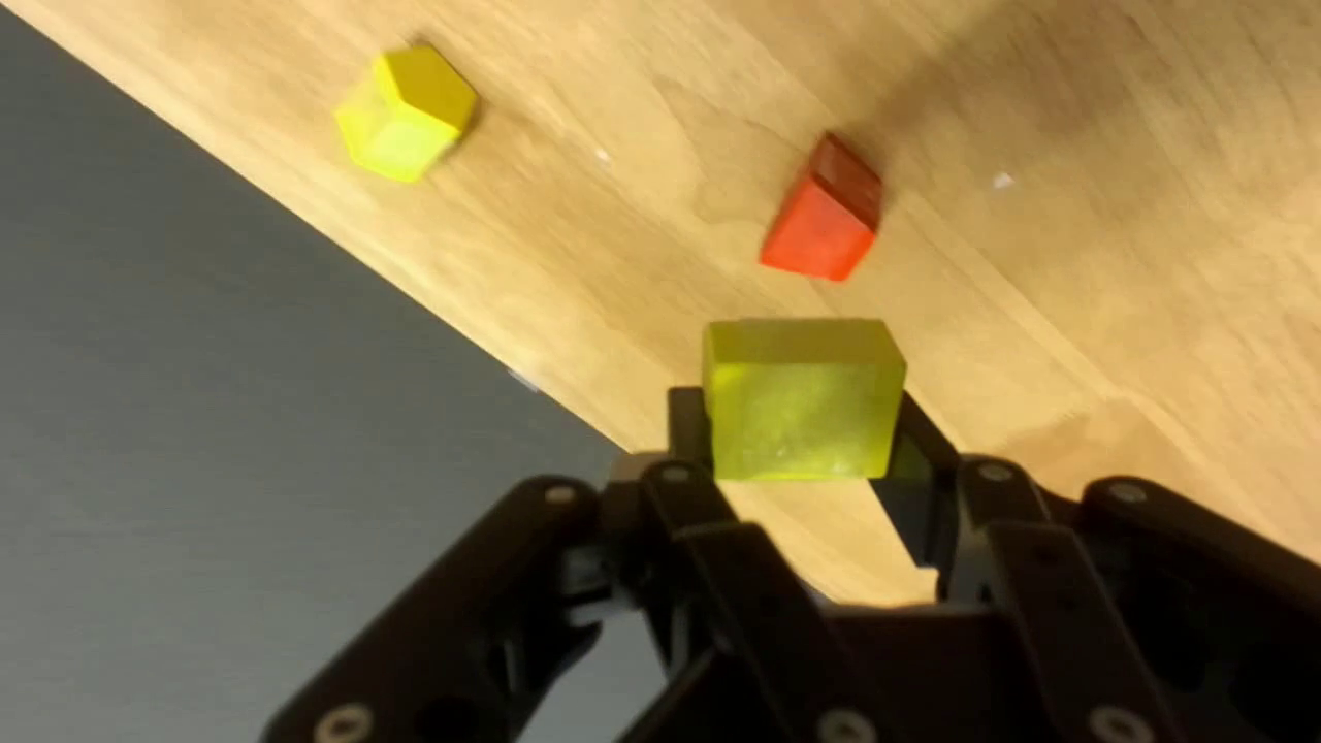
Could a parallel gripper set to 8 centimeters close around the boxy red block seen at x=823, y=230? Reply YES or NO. YES
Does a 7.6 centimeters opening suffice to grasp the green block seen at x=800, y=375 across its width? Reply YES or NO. YES
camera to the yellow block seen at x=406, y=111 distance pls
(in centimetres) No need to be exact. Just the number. 28
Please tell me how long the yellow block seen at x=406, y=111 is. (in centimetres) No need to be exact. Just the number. 5
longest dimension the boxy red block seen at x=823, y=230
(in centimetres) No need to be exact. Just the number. 5
